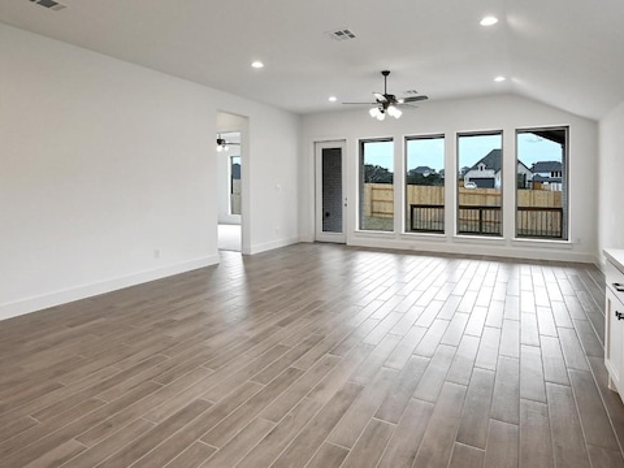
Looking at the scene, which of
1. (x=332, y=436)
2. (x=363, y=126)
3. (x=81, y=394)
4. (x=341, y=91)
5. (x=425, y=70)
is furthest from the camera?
(x=363, y=126)

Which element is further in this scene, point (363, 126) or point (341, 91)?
point (363, 126)

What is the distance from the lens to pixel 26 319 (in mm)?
4212

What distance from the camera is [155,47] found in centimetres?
482

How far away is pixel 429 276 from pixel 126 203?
4.20 metres

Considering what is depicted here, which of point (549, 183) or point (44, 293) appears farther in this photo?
point (549, 183)

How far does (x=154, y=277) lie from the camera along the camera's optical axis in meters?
5.83

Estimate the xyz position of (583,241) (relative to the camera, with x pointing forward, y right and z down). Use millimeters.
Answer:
(6796, 4621, 121)

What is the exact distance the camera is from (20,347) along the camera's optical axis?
3429 mm

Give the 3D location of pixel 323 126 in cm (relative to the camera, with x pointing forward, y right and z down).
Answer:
(911, 26, -238)

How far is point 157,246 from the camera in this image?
19.4 ft

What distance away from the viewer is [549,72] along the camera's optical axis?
16.1 feet

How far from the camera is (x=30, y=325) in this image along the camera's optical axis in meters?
4.00

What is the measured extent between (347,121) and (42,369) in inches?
286

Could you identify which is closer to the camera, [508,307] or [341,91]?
[508,307]

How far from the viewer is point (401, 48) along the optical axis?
4.79m

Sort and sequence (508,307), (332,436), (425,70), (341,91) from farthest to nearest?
(341,91)
(425,70)
(508,307)
(332,436)

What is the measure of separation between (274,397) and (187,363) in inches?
33.5

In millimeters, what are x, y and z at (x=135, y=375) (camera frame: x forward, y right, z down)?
(2847, -1190, 957)

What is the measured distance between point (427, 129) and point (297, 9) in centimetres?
489

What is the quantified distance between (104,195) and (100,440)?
3.71m

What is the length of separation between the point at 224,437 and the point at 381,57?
4.63 metres

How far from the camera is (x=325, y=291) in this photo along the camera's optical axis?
498 centimetres
